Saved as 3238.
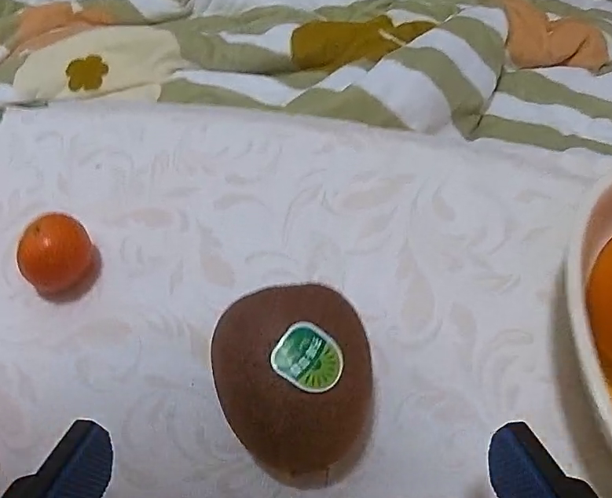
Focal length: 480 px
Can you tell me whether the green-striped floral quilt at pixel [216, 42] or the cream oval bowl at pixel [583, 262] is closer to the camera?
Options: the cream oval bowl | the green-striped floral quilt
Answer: the cream oval bowl
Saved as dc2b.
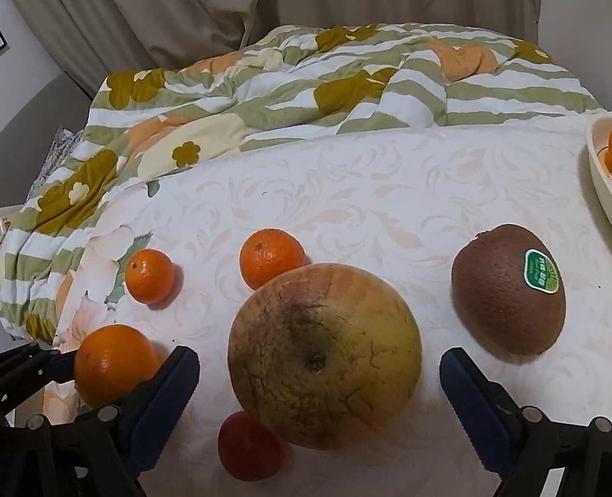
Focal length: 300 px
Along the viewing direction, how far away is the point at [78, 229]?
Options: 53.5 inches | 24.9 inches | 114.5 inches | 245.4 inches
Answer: 24.9 inches
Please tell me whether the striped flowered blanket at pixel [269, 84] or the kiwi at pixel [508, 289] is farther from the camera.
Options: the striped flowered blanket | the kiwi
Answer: the striped flowered blanket
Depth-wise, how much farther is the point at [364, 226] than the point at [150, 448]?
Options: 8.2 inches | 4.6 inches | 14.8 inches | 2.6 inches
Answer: 4.6 inches
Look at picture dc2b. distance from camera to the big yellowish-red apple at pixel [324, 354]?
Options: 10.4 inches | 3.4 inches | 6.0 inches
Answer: 3.4 inches
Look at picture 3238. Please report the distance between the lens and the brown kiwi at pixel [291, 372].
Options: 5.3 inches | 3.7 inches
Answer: 5.3 inches
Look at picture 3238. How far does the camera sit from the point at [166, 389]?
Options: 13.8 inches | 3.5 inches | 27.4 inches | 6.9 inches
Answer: 6.9 inches
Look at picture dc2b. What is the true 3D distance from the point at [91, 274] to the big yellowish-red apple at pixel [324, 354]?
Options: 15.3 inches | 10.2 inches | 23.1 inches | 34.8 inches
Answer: 10.2 inches
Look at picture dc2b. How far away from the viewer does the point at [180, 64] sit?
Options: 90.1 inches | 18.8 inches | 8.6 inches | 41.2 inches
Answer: 41.2 inches
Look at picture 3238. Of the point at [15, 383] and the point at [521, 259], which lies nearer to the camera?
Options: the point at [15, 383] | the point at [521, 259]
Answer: the point at [15, 383]
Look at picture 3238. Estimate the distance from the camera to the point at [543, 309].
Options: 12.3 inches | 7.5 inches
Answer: 7.5 inches
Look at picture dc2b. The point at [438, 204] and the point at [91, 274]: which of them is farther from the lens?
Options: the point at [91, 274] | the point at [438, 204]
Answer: the point at [91, 274]
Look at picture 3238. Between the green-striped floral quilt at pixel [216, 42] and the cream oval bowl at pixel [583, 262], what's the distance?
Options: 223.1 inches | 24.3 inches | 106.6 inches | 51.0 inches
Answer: 24.3 inches
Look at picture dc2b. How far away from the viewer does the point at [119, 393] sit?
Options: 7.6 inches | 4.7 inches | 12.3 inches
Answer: 4.7 inches
